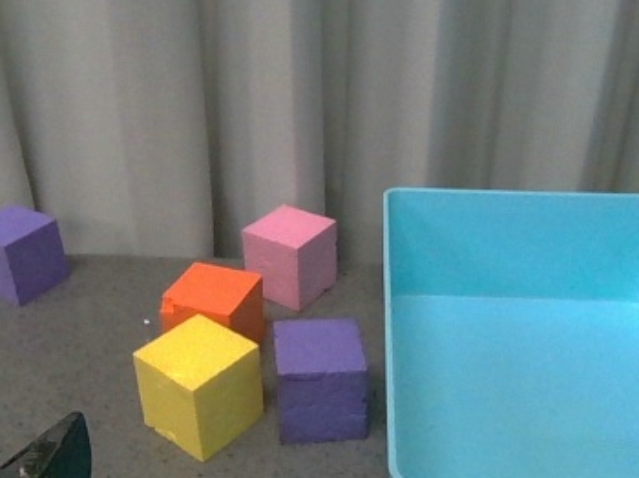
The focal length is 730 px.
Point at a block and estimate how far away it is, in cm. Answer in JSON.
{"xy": [198, 374], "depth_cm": 45.5}
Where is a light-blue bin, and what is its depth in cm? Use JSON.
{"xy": [566, 329], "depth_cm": 60.4}
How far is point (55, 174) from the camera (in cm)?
70.3
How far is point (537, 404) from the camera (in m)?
0.523
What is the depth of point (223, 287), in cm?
54.8
